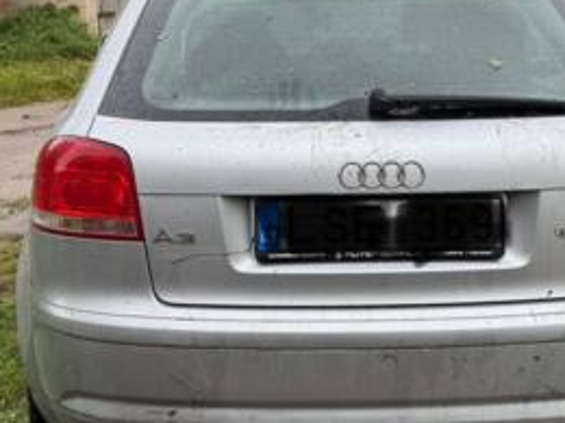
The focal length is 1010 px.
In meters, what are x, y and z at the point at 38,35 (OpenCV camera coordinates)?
(-3.98, -2.88, 16.63)

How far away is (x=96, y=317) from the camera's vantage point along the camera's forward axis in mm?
2422

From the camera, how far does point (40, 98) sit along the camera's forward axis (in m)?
13.2

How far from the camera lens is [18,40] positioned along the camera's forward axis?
16.4 m

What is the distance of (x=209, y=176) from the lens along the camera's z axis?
2353mm

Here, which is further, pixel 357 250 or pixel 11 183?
pixel 11 183

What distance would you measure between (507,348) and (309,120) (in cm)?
71

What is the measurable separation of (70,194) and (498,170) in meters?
1.03

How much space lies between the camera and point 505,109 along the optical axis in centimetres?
247

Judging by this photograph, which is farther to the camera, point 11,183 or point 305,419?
point 11,183

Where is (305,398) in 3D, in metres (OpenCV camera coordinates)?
(0.05, 0.43, 2.35)

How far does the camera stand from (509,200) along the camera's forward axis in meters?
2.39

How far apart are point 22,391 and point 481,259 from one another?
195cm

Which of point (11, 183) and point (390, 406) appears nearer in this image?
point (390, 406)

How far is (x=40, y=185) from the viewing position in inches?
101

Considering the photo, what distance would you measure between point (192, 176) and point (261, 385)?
1.67 ft

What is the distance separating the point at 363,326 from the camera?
7.63 ft

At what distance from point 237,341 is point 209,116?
0.56 metres

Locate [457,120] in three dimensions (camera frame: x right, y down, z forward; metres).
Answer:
(0.43, -0.22, 2.44)

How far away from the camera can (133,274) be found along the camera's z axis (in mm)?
2412

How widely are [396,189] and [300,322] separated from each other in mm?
377
